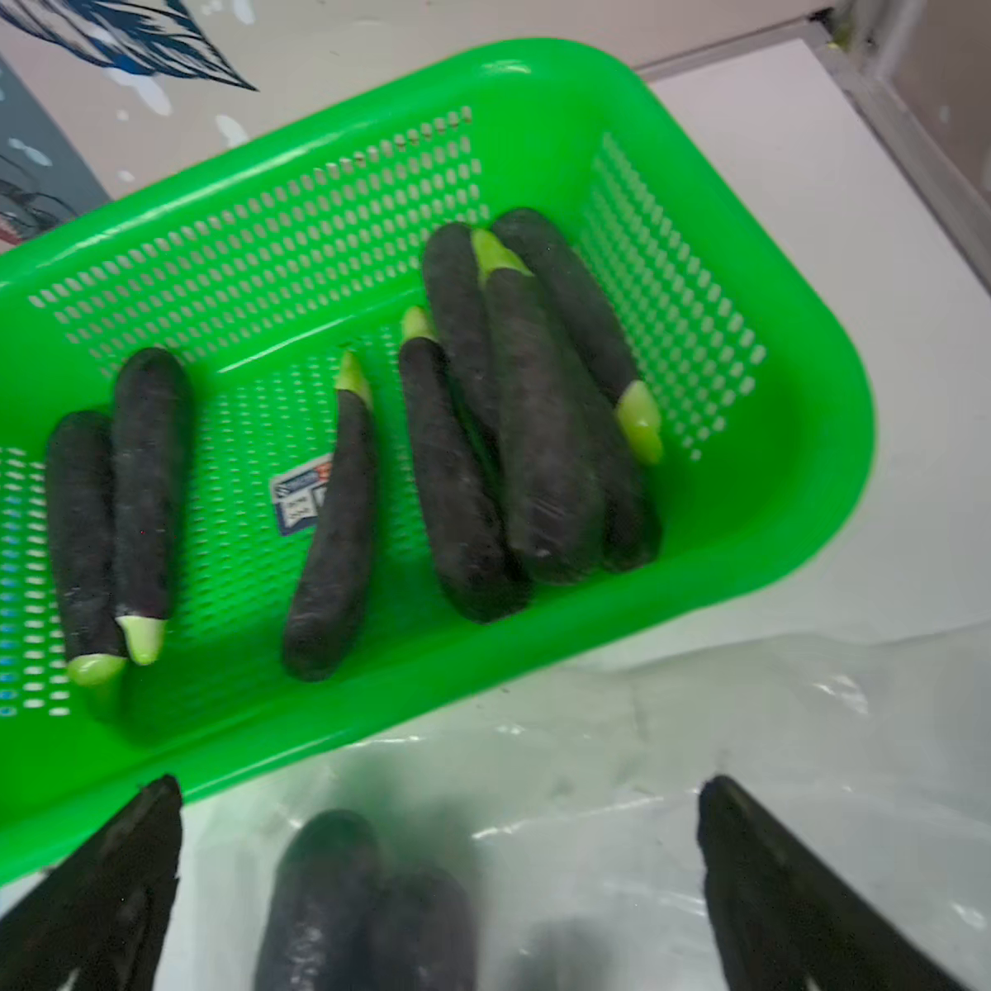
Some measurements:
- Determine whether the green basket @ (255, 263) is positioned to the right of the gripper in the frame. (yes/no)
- No.
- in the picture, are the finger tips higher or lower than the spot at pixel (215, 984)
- Higher.
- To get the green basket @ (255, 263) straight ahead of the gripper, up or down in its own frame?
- Up.
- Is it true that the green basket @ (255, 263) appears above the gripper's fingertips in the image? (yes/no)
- Yes.
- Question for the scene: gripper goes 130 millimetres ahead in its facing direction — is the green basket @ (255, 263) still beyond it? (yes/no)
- Yes.
